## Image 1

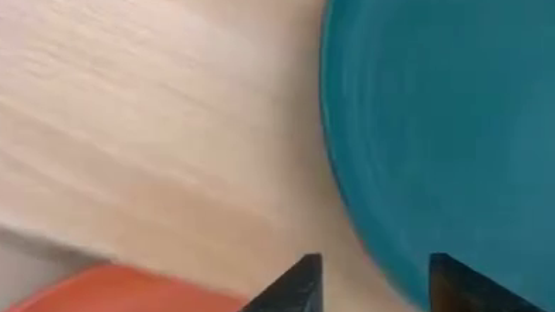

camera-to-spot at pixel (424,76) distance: 0.179 m
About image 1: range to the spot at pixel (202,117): 0.162 m
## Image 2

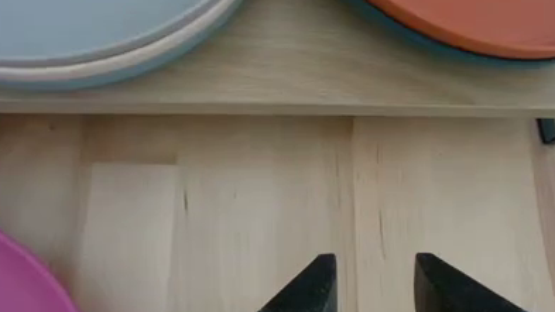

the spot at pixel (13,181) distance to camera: 0.229 m
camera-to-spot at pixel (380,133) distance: 0.252 m
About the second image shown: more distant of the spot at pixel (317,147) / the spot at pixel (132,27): The spot at pixel (317,147)
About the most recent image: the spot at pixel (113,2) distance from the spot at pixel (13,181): 0.095 m
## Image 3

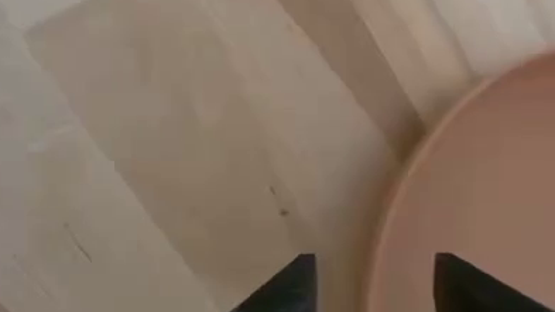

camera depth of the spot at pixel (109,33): 0.142 m
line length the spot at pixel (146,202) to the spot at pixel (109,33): 0.050 m
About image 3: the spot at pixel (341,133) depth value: 0.153 m
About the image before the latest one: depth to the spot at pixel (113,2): 0.216 m
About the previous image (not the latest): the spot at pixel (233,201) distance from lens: 0.233 m
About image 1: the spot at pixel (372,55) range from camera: 0.172 m
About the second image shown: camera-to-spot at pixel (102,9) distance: 0.214 m
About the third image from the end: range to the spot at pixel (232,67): 0.165 m
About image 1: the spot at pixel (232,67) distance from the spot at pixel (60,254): 0.099 m
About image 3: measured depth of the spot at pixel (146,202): 0.142 m
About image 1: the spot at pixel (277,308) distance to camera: 0.074 m
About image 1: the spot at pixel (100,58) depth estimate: 0.155 m
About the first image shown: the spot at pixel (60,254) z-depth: 0.185 m
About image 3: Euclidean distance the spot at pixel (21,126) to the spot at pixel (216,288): 0.071 m
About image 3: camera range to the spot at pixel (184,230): 0.143 m
